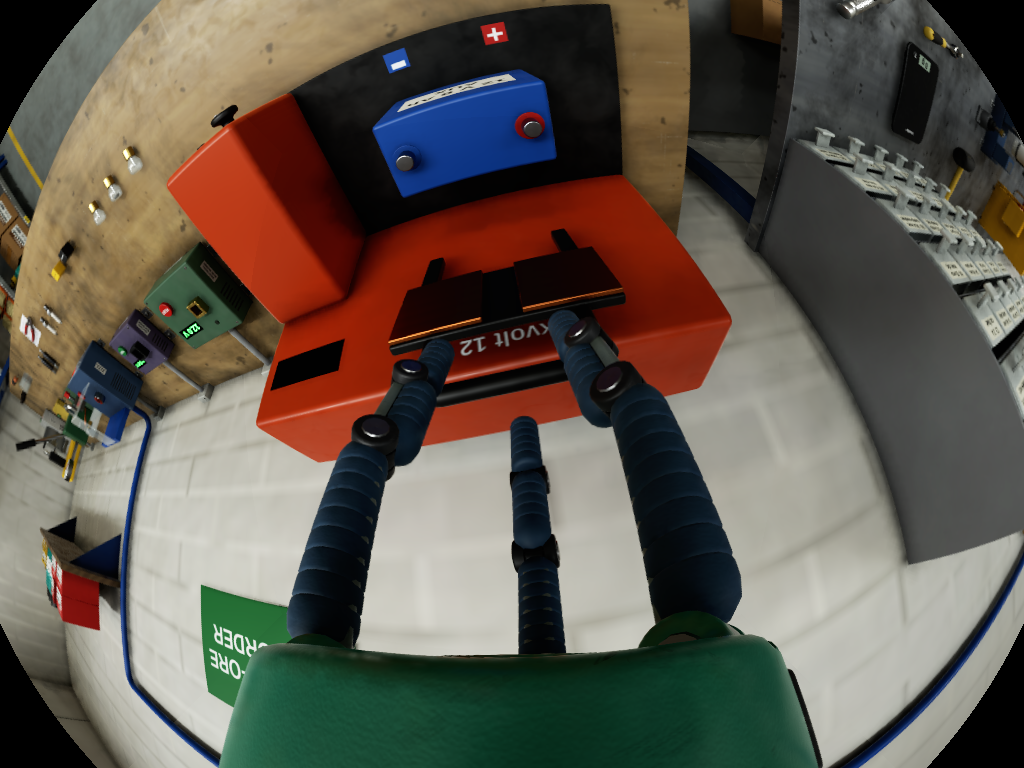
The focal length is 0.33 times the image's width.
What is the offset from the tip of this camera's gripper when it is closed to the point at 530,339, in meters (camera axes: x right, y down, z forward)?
(0.016, -0.034, 0.102)

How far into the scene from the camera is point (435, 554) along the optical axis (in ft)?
1.262

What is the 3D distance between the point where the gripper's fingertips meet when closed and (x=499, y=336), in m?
0.116

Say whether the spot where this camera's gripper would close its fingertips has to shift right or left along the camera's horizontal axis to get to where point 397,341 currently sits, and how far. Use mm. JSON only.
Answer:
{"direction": "left", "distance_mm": 75}

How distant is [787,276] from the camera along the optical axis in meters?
0.464

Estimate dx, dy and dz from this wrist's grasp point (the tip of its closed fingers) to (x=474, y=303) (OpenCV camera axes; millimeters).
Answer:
(-24, -53, 58)

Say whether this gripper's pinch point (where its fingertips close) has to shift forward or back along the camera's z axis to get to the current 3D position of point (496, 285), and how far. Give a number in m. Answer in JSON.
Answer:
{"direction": "forward", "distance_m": 0.079}

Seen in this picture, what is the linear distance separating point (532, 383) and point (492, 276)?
12.4 centimetres

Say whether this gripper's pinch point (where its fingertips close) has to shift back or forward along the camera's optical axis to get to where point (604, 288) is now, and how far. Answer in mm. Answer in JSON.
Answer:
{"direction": "forward", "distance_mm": 37}

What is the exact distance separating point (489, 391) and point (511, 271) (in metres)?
0.126

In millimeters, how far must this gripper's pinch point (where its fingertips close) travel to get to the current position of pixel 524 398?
137

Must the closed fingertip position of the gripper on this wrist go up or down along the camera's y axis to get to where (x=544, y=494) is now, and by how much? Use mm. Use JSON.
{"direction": "down", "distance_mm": 50}

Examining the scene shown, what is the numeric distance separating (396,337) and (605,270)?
150 mm

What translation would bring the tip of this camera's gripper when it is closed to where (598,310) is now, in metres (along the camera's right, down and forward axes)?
(0.073, -0.060, 0.104)

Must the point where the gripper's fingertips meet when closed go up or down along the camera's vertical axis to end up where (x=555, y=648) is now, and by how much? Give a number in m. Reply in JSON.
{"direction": "down", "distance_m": 0.085}

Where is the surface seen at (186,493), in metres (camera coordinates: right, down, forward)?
(-0.770, 0.259, 0.513)

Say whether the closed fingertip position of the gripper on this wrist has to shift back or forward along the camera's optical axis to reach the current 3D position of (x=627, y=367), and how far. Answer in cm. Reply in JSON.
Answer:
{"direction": "back", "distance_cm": 8.0}

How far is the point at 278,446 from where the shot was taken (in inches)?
20.52

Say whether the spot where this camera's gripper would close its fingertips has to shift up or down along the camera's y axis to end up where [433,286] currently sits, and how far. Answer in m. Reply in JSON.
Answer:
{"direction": "up", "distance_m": 0.078}

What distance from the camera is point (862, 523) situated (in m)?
0.263
